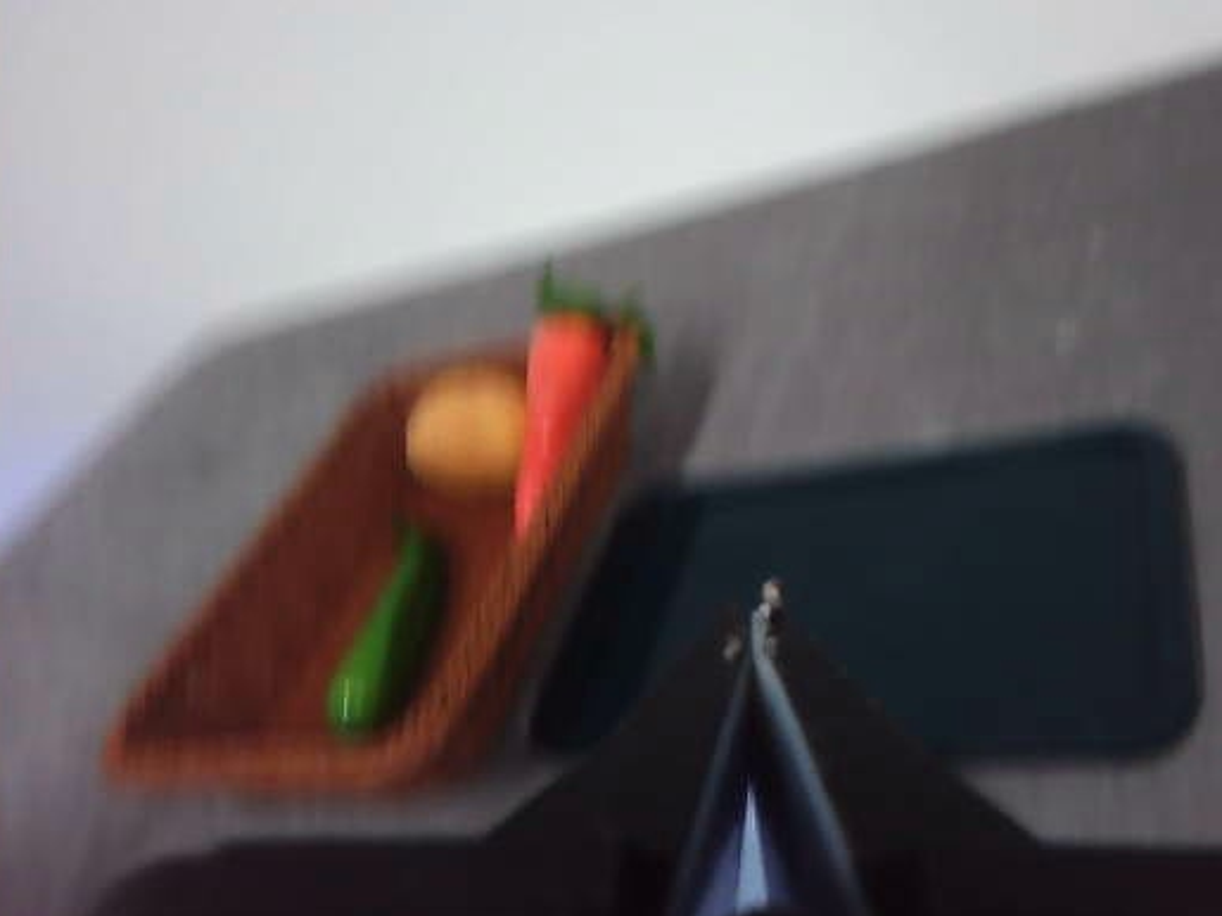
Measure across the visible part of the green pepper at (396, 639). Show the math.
Actual size ≈ 3.2 cm
Edge pixels: (364, 625), (427, 654)
Size in pixels = √((427 - 364)² + (654 - 625)²) = 69 px
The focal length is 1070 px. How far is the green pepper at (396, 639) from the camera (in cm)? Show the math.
Depth = focal length · actual size / size in pixels = 1070 · 3.2 / 69 = 49.6 cm
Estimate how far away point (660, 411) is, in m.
0.614
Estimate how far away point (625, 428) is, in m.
0.567
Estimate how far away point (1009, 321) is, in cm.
54.8
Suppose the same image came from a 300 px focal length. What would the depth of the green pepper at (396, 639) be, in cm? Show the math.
Depth = focal length · actual size / size in pixels = 300 · 3.2 / 69 = 13.9 cm
